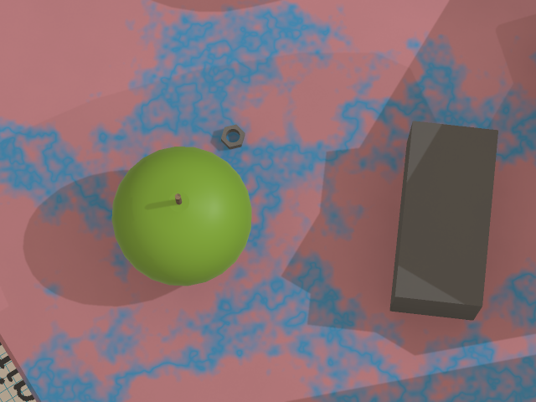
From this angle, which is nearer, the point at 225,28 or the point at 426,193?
the point at 426,193

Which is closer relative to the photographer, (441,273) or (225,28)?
(441,273)

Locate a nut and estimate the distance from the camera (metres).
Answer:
(230,130), 0.864 metres

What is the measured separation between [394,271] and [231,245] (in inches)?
3.20

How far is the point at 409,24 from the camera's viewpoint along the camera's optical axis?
34.56 inches

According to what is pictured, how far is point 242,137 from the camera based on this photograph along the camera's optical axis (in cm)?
86.1

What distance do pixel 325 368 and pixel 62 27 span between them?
7.84 inches

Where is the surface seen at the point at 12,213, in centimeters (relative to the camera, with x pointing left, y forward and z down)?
(11.6, 85.9, 0.6)

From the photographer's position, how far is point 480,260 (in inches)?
32.07

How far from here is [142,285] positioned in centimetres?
85.1

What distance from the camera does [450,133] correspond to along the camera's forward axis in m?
0.827

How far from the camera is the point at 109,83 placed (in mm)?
872

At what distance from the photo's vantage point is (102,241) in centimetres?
85.6

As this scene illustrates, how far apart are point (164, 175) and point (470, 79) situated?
0.519 ft

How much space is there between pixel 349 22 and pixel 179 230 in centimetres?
14.4

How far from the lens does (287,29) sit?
0.878m

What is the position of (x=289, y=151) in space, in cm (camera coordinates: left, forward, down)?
(-1.0, 86.5, -2.3)
